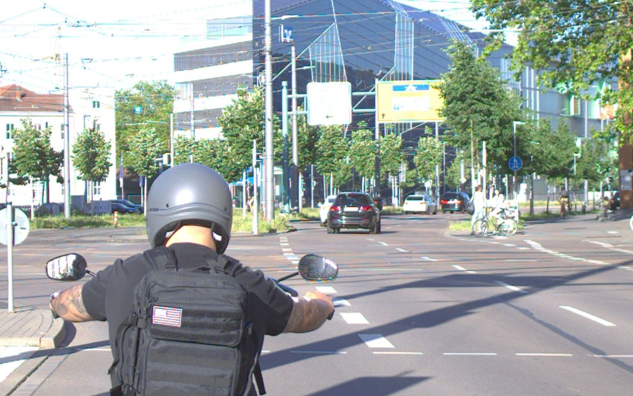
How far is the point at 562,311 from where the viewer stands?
74.6 ft

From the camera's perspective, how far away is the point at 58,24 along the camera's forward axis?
4399cm

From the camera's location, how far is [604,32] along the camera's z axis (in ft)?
224

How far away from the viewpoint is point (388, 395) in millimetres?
13666

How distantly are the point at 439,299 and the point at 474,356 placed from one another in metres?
7.59

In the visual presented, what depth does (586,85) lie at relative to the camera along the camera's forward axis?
70588mm

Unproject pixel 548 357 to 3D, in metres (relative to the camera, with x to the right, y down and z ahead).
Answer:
(2.16, 1.48, 17.17)

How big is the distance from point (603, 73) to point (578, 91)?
1.25m

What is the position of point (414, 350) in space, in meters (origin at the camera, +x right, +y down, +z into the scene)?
(0.94, 1.45, 17.58)

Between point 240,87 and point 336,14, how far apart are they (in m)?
31.0

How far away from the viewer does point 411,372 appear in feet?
51.0

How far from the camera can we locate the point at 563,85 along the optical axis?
6846 centimetres

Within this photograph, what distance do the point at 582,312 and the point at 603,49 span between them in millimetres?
43879

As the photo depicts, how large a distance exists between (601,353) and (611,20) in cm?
4941

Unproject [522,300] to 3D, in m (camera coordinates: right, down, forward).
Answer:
(2.79, 1.38, 24.96)

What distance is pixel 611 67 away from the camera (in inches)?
2535

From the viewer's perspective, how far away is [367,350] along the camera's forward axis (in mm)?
17495

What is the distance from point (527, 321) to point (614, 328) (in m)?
1.08
